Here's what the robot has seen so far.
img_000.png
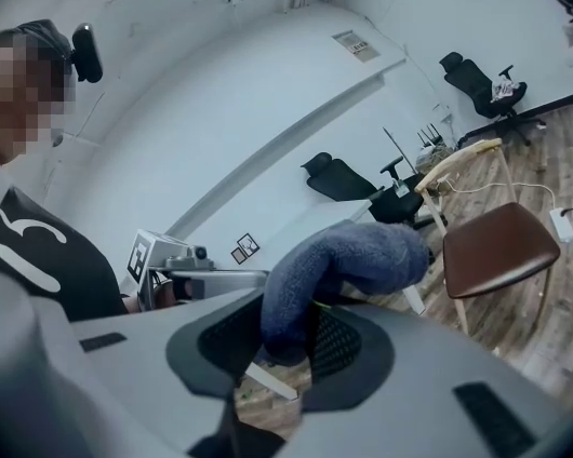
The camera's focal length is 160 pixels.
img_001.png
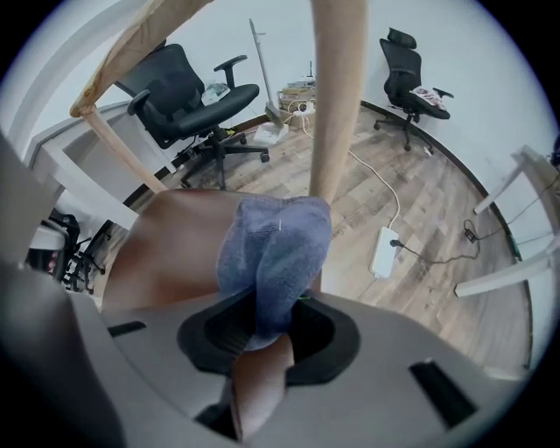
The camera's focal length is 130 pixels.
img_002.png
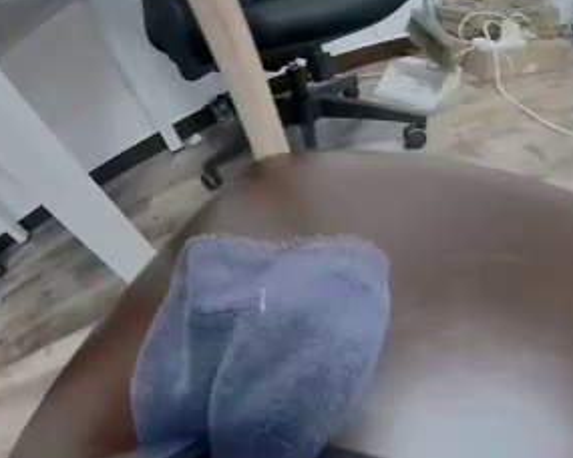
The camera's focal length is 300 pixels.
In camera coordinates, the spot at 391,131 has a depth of 3ft.
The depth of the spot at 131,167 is 4ft.
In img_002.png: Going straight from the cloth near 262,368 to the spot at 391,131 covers 3ft.
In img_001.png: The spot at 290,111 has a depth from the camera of 3ft.
